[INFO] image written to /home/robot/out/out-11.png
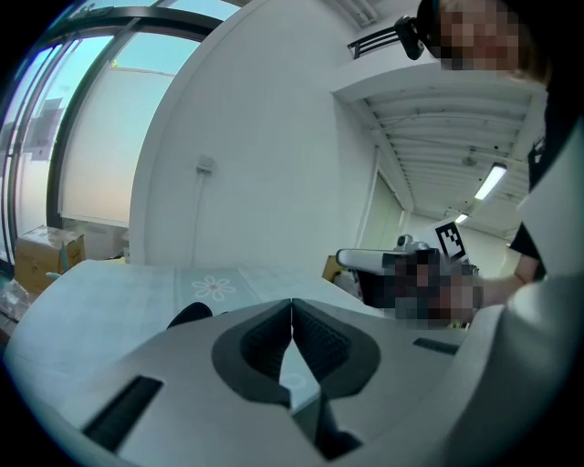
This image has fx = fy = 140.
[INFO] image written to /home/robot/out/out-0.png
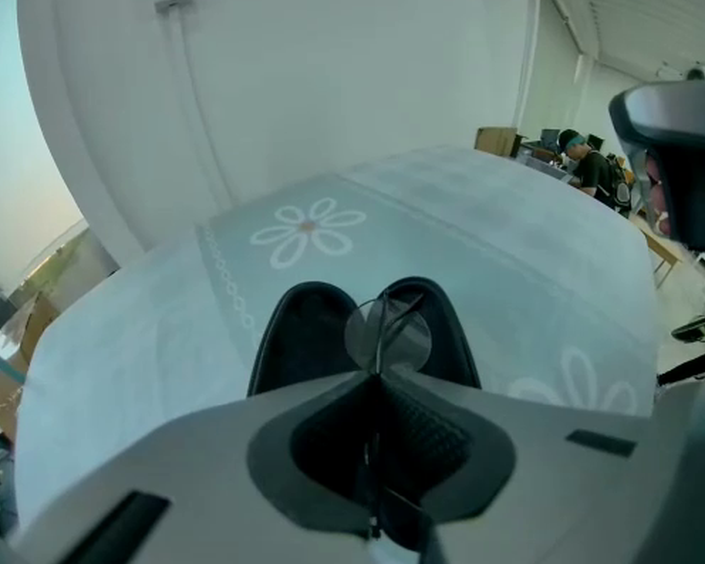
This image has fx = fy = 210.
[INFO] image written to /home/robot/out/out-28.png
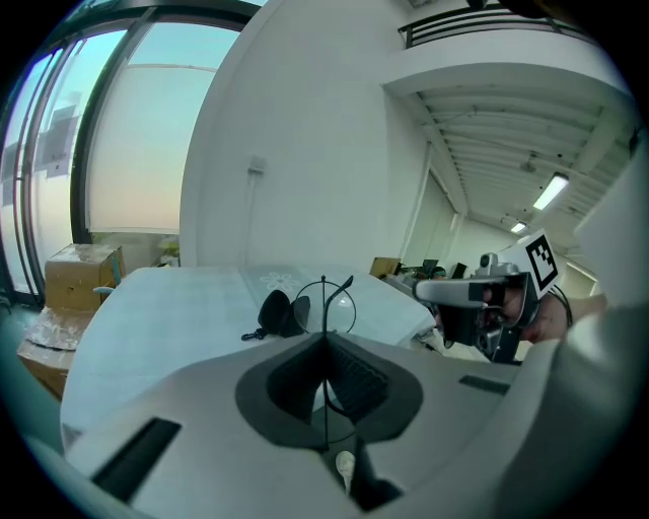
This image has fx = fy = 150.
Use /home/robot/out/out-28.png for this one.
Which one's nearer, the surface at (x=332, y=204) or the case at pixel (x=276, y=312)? The case at pixel (x=276, y=312)
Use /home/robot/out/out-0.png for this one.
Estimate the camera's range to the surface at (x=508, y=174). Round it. 37 centimeters
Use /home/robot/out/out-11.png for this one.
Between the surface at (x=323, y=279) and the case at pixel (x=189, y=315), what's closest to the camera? The case at pixel (x=189, y=315)
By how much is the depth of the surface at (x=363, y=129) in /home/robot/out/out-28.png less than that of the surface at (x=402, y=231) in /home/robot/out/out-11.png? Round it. 298 centimeters
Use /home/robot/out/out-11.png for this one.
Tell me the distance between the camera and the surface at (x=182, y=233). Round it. 66 centimeters
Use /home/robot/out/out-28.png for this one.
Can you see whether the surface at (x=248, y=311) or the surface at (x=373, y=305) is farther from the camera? The surface at (x=373, y=305)
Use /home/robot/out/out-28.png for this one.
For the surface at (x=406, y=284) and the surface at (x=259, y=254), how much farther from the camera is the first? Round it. 84 centimeters
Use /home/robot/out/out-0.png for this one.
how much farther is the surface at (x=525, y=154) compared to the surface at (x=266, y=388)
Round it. 106 centimeters
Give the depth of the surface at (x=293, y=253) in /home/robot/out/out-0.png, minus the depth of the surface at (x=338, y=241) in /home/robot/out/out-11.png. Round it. -130 centimeters
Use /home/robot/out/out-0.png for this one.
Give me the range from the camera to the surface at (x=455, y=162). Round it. 42 centimeters
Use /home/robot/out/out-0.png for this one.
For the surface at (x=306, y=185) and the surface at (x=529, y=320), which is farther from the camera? The surface at (x=306, y=185)
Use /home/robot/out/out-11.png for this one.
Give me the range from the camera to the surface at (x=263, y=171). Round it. 85 centimeters
